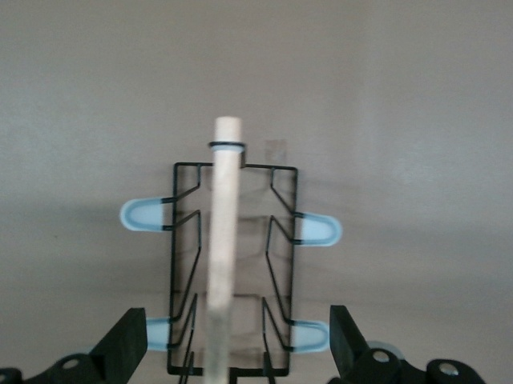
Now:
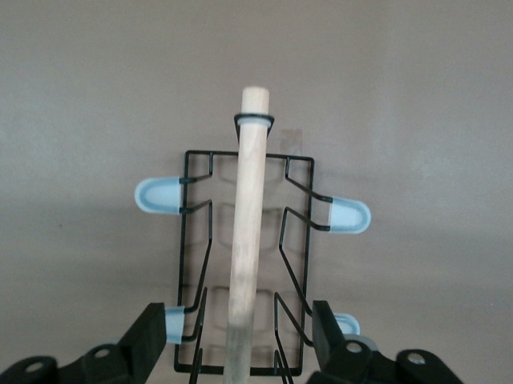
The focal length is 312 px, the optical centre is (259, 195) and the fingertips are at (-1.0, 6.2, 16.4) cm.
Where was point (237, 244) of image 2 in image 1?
[212, 260]
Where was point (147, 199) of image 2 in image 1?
[132, 218]
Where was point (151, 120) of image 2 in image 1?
[141, 133]
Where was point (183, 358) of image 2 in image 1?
[176, 361]
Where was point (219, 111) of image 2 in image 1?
[206, 124]
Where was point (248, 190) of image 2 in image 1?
[222, 211]
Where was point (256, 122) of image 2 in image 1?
[228, 149]
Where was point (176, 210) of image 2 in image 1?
[159, 228]
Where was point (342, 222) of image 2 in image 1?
[314, 235]
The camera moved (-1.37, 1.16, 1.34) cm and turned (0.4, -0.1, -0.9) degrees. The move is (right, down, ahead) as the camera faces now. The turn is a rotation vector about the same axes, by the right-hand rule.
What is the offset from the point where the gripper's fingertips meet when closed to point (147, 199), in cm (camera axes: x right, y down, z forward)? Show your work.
Match in image 1: (132, 218)
Lens distortion: small
Without the rotation = (132, 218) rotated by (-0.4, 0.1, 0.9) degrees = (132, 218)
Shift in y = 218 − 199 = 19 px
Pixels from centre = 218 − 195 = 23 px
Depth = (focal length × move down − pixels from centre × move ahead) ÷ shift = (312 × 1.16 − 23 × 1.34) ÷ 19 = (361.92 − 30.82) ÷ 19 = 331.1 ÷ 19 = 17.4 cm
Right of the camera = (x − centre x) × depth ÷ focal length = (147 − 259) × 17.4 ÷ 312 = -6.2 cm
Down from the camera = (y − centre y) × depth ÷ focal length = (199 − 195) × 17.4 ÷ 312 = 0.2 cm
Offset = (right, down, depth) − fingertips = (-6.2, 0.2, 17.4) − (-1.0, 6.2, 16.4) = (-5.2, -6.0, 1.0) cm
Between the fingers? no
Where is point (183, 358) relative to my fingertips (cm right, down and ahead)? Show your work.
Match in image 1: (176, 361)
Lens distortion: small
Without the rotation = (176, 361) rotated by (-0.4, 0.1, 0.9) degrees = (174, 362)
Shift in x = 174 − 183 = -9 px, too small to triangulate
Depth by eye ≈ 32.0 cm
Right of the camera ≈ -7.8 cm
Down from the camera ≈ 17.0 cm
Offset = (right, down, depth) − fingertips = (-7.8, 17.0, 32.0) − (-1.0, 6.2, 16.4) = (-6.8, 10.8, 15.6) cm
Between the fingers? no
